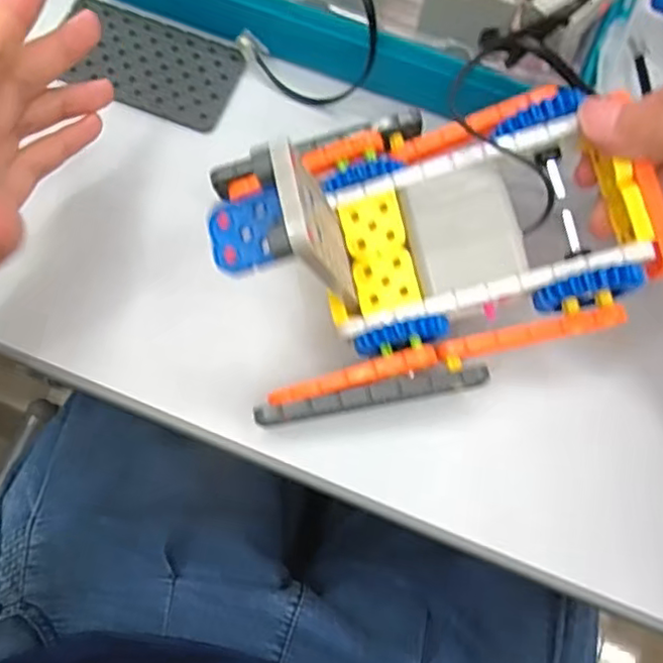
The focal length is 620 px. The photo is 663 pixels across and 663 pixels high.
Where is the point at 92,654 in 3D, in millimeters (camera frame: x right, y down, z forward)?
(-141, 190, 347)

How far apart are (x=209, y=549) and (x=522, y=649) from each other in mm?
219

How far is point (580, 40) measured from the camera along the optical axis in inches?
11.72

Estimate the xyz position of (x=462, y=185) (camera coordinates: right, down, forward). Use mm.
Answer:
(54, -60, 267)

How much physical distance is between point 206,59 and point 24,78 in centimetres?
10.9

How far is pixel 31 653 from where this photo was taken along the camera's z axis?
0.365m

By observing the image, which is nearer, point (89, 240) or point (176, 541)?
point (89, 240)

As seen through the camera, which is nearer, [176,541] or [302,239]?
[302,239]

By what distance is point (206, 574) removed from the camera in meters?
0.403

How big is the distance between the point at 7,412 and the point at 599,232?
859 millimetres

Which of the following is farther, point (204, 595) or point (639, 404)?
point (204, 595)

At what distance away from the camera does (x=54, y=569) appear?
0.401 meters

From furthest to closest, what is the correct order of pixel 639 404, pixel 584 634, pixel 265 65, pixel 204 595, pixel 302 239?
pixel 584 634, pixel 204 595, pixel 265 65, pixel 639 404, pixel 302 239

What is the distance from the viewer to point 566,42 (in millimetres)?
290

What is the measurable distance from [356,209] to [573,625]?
342mm

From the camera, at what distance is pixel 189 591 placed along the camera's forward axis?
39.4 centimetres

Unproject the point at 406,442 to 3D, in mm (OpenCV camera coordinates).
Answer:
(34, 51, 283)

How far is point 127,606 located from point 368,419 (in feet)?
0.746

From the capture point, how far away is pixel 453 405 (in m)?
0.289

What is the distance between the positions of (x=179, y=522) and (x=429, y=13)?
1.085 ft

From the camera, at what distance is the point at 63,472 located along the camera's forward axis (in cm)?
44.7

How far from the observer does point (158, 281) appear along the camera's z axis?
1.014ft

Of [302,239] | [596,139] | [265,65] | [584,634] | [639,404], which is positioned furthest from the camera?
[584,634]
